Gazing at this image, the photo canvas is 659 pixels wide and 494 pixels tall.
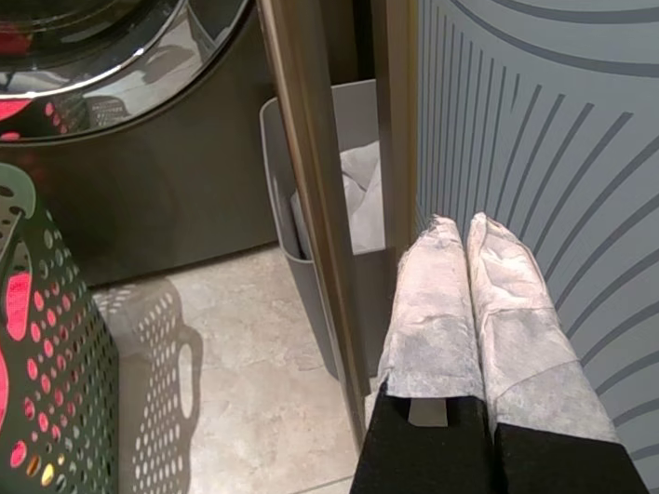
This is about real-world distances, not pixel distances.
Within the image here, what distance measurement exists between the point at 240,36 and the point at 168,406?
47.9 centimetres

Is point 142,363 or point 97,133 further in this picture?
point 142,363

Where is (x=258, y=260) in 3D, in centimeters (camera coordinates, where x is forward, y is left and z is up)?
(95.7, 10.7, -2.0)

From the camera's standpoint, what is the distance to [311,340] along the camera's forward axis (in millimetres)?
865

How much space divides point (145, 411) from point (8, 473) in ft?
1.02

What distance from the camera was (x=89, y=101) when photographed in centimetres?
70.0

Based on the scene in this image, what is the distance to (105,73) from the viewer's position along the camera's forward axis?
68.0 centimetres

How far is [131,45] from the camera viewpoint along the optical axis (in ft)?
2.20

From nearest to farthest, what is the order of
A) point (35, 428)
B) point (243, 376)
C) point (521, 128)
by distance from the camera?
point (521, 128), point (35, 428), point (243, 376)

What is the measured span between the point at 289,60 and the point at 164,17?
45.5 cm

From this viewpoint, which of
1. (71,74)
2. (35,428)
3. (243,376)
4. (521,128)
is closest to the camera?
(521,128)

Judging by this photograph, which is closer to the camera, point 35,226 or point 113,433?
point 35,226

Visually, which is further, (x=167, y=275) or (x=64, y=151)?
(x=167, y=275)

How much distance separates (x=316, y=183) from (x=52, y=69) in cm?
49.1

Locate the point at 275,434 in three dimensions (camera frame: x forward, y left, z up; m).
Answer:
(0.787, 0.067, -0.242)

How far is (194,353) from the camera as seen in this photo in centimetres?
87.5

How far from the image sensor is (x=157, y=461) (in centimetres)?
78.2

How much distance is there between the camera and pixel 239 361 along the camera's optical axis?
85.9cm

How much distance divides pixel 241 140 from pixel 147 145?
0.11 m

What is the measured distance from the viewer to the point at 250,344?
87.3cm

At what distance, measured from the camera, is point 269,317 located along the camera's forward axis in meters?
0.89

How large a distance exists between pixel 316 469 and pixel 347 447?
0.150 ft

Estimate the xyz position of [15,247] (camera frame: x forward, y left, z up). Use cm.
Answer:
(61.1, 29.2, -0.1)
